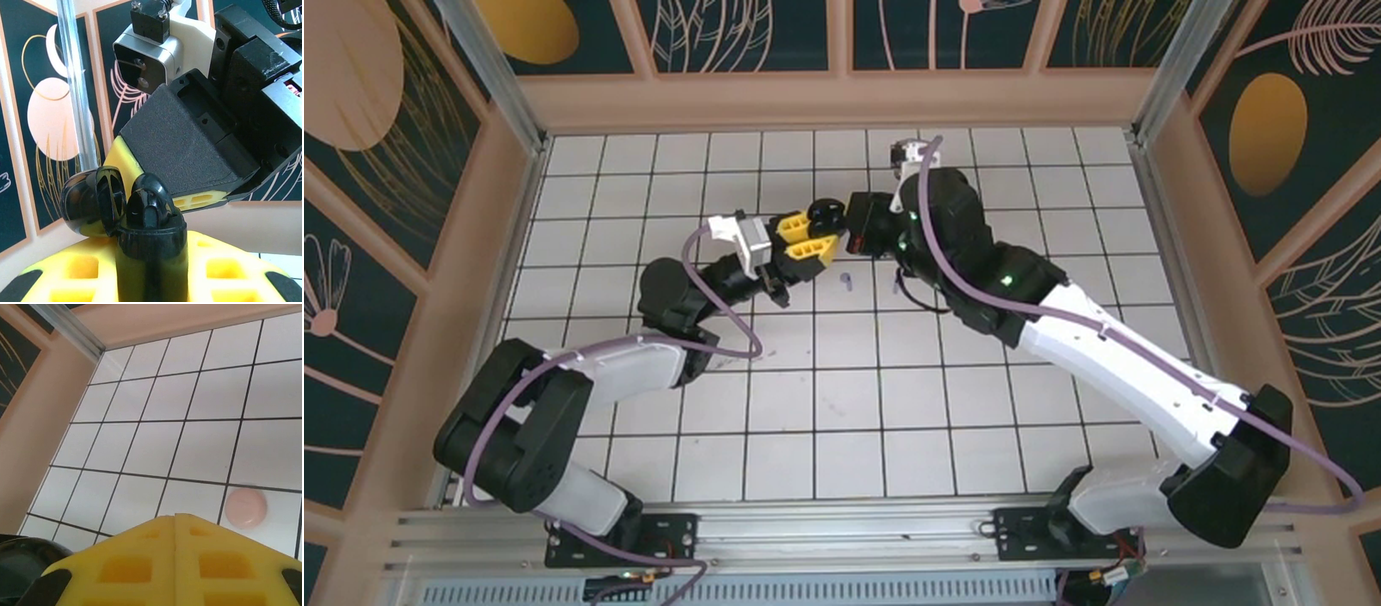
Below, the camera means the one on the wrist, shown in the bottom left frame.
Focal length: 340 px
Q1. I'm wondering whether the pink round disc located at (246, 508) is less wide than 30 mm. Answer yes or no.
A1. no

